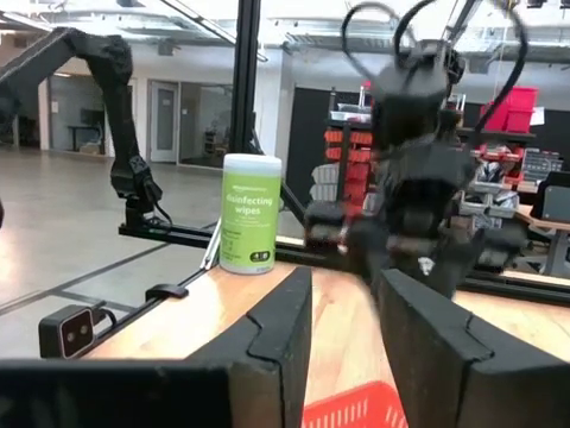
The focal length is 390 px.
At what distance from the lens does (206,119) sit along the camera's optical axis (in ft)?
17.906

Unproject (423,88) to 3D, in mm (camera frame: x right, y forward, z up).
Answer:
(116, 316, 105)

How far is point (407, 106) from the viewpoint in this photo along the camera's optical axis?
31.8cm

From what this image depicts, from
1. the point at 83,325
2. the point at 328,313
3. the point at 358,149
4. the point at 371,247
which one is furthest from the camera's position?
the point at 358,149

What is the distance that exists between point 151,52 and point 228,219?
5.431 m

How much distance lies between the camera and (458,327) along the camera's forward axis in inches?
2.68

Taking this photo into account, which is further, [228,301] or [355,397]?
[228,301]

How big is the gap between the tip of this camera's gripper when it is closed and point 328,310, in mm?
507

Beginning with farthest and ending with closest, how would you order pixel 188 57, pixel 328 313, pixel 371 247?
pixel 188 57
pixel 328 313
pixel 371 247

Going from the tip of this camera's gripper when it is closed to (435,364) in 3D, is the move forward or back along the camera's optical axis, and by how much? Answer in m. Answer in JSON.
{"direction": "back", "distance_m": 0.041}

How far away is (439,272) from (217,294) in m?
0.400

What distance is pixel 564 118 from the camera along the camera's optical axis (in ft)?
11.673

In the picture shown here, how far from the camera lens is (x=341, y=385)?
16.38 inches

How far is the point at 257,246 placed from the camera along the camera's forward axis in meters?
0.701

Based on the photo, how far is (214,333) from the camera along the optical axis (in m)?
0.505

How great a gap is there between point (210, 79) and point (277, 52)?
3.283 ft

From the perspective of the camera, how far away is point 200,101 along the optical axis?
5419 millimetres

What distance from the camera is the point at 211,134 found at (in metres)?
5.503

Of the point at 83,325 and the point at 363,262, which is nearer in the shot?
the point at 363,262

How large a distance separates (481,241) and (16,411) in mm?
323

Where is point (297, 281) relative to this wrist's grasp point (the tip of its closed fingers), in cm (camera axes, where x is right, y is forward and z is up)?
(-1.3, -1.3, 0.2)

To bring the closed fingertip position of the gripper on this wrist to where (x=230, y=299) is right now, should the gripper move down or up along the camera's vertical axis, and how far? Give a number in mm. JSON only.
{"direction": "down", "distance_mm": 114}

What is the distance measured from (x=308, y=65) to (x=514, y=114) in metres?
3.143

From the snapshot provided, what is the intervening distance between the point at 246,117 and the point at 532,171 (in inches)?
112.50

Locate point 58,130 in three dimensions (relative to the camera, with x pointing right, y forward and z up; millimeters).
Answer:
(-3215, 5630, 1193)

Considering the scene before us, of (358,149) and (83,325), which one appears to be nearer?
(83,325)

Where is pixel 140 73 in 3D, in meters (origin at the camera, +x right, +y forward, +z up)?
(-1.977, 5.392, 1.935)
